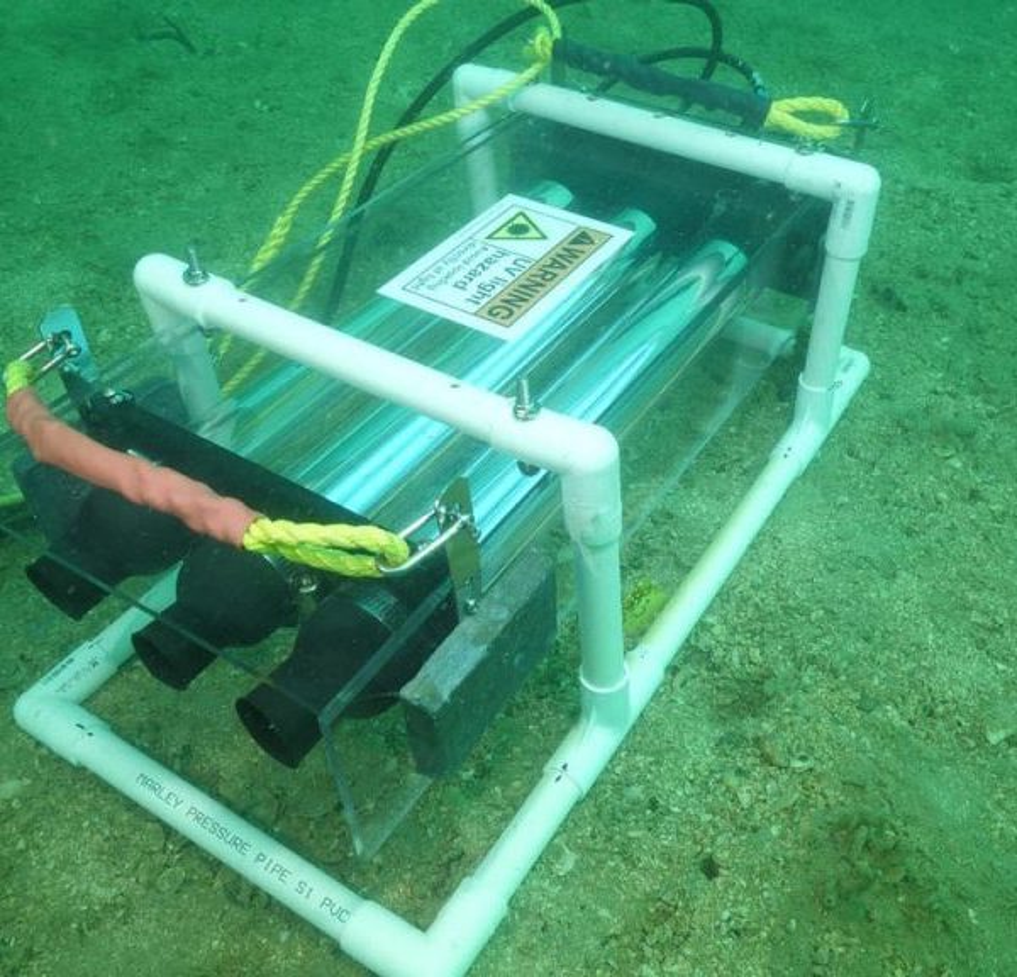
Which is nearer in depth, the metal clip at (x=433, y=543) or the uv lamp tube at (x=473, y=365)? metal clip
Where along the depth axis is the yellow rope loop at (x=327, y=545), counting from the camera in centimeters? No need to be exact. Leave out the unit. 86
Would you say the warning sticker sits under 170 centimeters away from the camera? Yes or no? Yes.
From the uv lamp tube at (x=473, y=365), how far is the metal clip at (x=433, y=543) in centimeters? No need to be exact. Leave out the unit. 25
